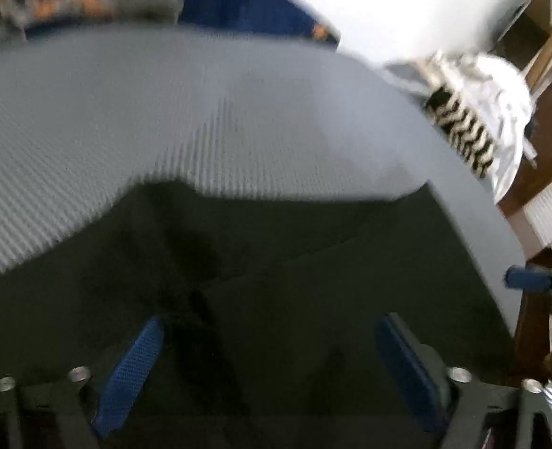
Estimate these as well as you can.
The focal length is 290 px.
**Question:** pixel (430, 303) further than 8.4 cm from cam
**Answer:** yep

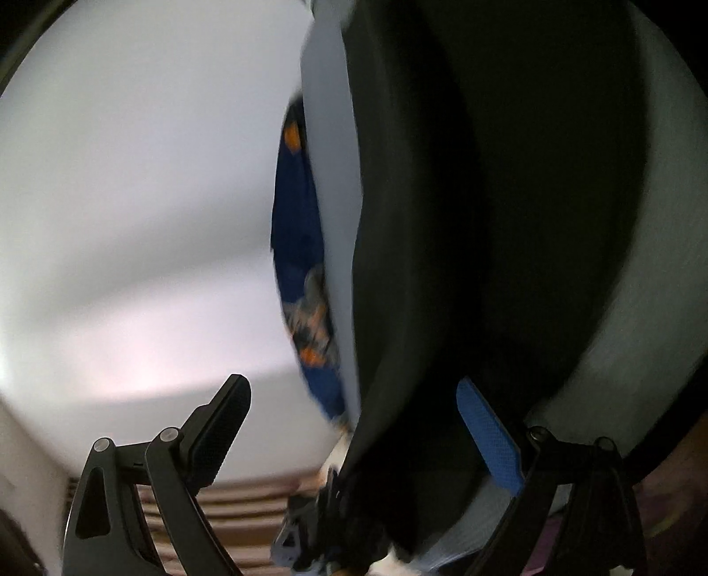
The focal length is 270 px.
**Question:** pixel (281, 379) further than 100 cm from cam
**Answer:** nope

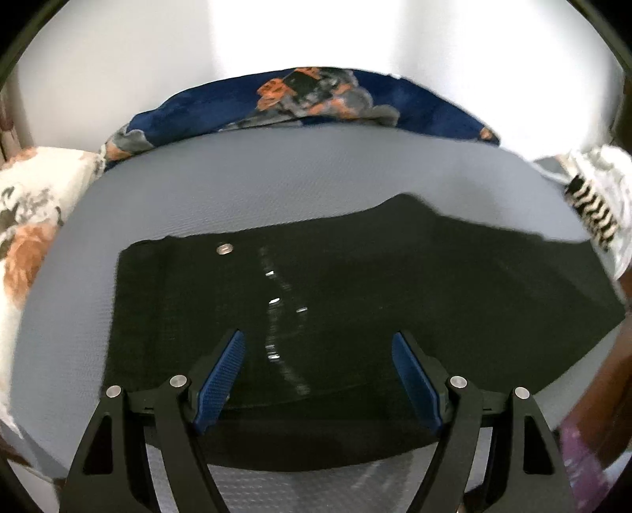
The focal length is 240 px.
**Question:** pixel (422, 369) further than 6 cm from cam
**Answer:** yep

